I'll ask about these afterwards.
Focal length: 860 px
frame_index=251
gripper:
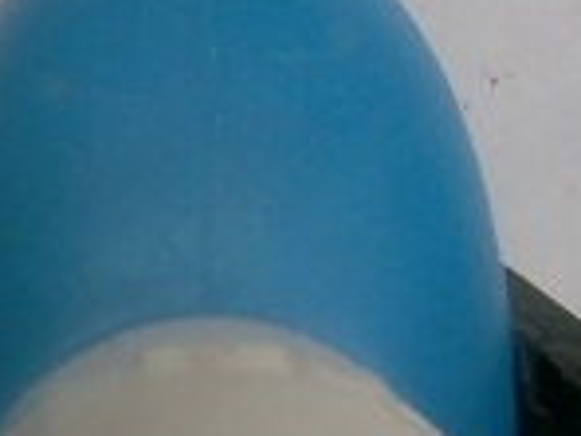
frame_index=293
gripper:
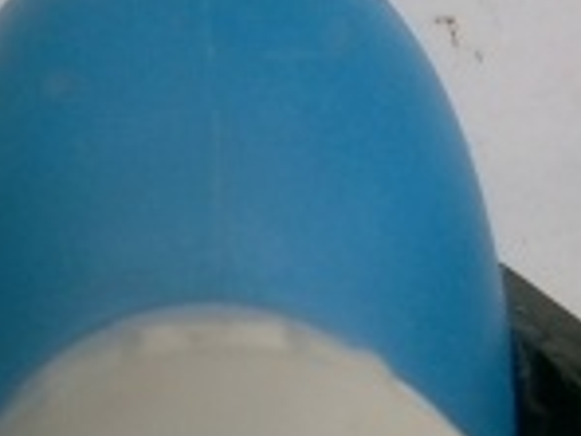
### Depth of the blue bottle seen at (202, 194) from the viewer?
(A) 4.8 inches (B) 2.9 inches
(B)

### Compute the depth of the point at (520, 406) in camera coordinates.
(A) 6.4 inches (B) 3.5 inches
(B)

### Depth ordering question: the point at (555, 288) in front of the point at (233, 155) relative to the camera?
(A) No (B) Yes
(A)

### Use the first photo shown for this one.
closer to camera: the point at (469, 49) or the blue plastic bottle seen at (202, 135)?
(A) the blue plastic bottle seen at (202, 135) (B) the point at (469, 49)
(A)

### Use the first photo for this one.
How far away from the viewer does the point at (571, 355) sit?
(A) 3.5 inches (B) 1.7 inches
(A)

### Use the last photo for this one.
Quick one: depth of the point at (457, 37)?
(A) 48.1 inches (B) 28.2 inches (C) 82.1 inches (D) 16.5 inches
(D)

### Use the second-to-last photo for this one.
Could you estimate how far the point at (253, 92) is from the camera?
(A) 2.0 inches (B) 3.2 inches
(B)

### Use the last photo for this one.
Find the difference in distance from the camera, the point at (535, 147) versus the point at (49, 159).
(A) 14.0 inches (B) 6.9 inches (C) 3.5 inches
(A)

